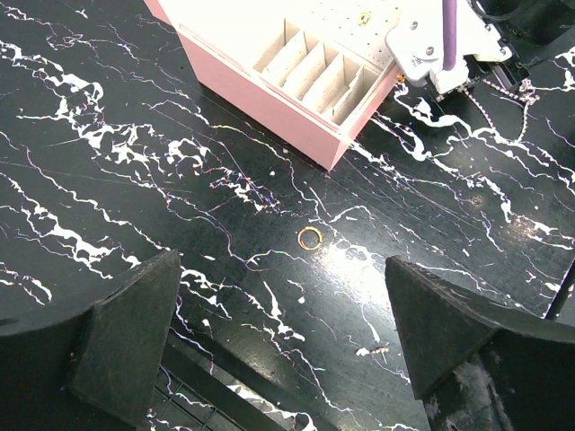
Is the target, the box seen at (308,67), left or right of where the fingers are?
Right, I think.
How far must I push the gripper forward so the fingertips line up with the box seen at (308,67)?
Around 20.3 centimetres forward.
